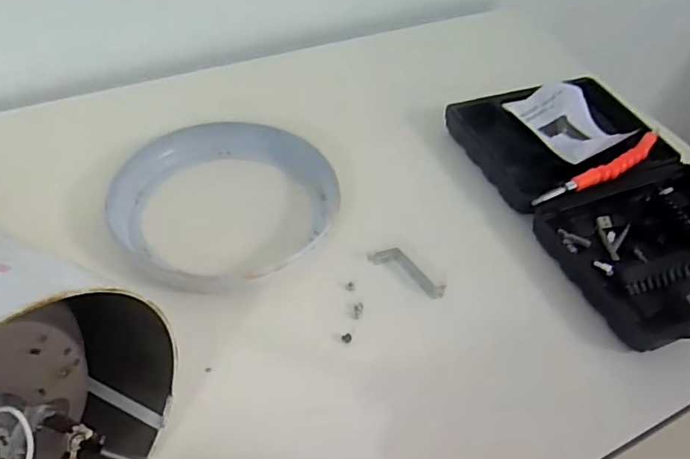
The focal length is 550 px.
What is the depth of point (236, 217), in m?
0.505
